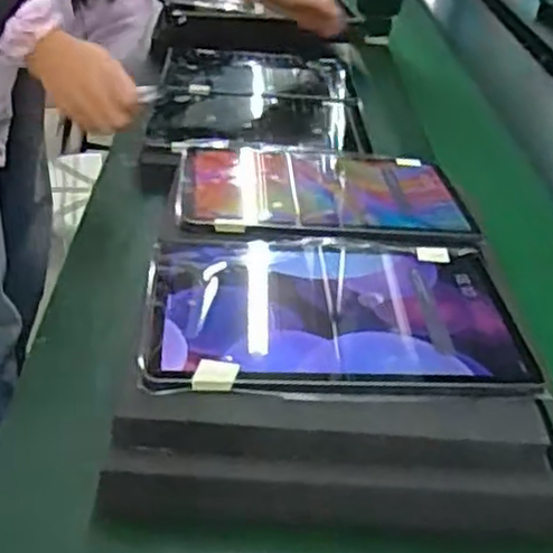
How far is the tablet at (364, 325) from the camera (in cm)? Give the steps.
Edges: (138, 361), (534, 361)
Real size: about 27.9 cm
Apparent size = 534 - 138 = 396 px
Focal length: about 790 px
Distance = focal length * real size / apparent size = 790 * 27.9 / 396 = 55.7 cm
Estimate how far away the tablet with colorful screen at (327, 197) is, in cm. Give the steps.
Edges: (176, 188), (459, 199)
Real size: about 25.5 cm
Apparent size = sqrt((459 - 176)^2 + (199 - 188)^2) = 283 px
Distance = focal length * real size / apparent size = 790 * 25.5 / 283 = 71.2 cm
